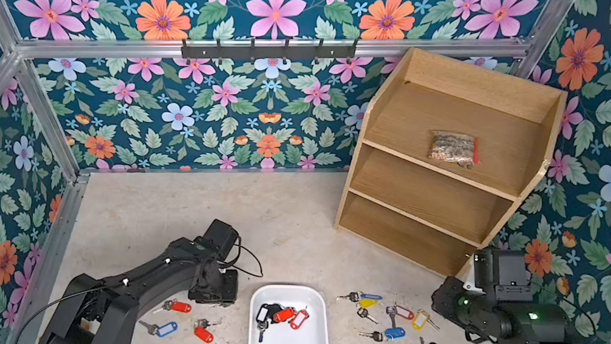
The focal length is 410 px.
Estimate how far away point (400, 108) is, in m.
0.912
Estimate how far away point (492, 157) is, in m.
0.811
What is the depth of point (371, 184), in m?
0.974
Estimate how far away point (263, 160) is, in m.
1.237
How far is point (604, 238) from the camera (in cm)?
78.7
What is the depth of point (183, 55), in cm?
94.0
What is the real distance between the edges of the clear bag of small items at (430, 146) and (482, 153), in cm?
9.7
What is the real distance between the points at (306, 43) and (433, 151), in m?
0.384
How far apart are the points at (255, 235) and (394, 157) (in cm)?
43.7
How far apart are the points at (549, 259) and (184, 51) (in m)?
0.958
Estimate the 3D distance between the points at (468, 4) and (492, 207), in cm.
44.7
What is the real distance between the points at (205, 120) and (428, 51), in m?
0.577
